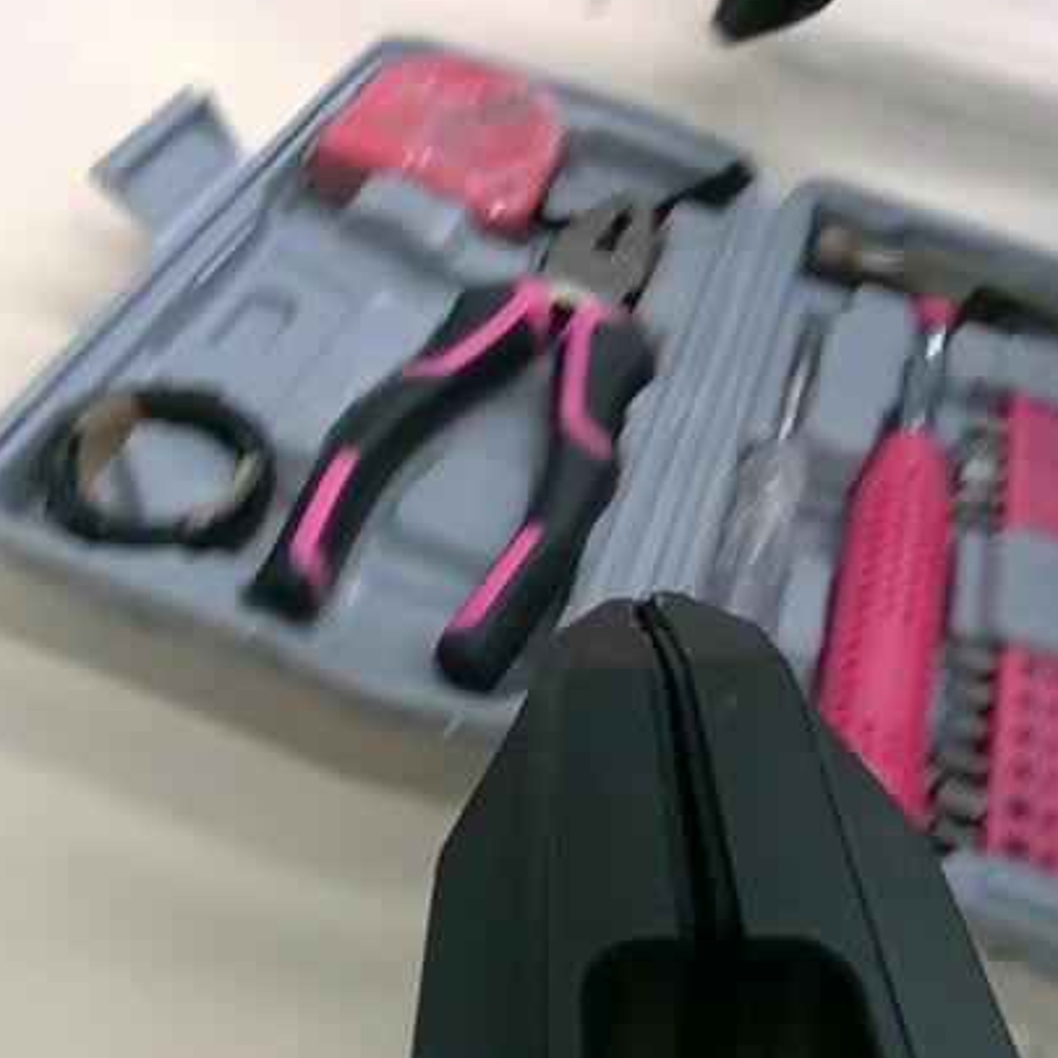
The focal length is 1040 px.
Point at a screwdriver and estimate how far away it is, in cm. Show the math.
Pixel: (758, 544)
Opposite edges: (742, 461), (806, 476)
Span in pixels = √((806 − 742)² + (476 − 461)²) = 66 px
True span ≈ 1.4 cm
Depth = focal length × true span / span in pixels = 1040 × 1.4 / 66 = 22.1 cm
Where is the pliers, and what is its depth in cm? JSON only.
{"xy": [573, 301], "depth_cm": 24.0}
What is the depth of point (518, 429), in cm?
21.8
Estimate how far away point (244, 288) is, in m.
0.23
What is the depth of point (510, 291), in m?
0.23
